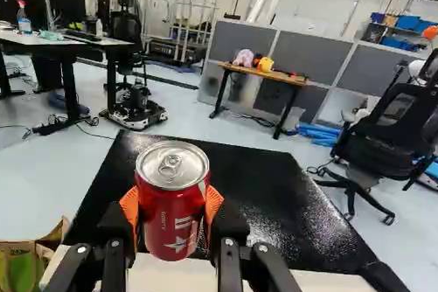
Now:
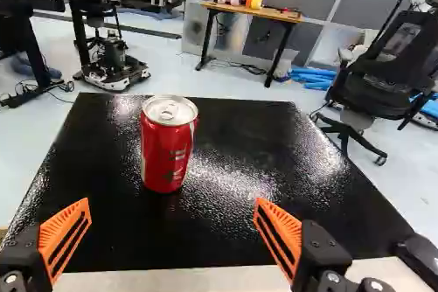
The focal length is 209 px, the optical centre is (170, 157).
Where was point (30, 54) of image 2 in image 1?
[67, 92]
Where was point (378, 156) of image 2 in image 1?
[385, 215]
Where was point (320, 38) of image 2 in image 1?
[326, 99]
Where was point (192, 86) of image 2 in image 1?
[205, 131]
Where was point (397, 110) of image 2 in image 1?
[401, 171]
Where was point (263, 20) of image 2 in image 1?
[273, 81]
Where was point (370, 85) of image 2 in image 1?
[372, 145]
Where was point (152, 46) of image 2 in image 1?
[172, 94]
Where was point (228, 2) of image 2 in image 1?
[242, 64]
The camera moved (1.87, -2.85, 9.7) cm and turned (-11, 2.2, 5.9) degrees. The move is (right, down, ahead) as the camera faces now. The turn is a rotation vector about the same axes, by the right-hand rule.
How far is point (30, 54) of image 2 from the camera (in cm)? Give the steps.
Same point in image 1: (67, 92)
Lens distortion: small
Corrected for the turn = (67, 92) rotated by (11, -2.2, -5.9) degrees = (39, 56)
Shift in x = 39 − 30 = 9 px, too small to triangulate
Depth by eye ≈ 167.7 cm
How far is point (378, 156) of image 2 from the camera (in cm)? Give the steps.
Same point in image 1: (385, 215)
Lens distortion: too large to triangulate
Depth by eye ≈ 167.1 cm
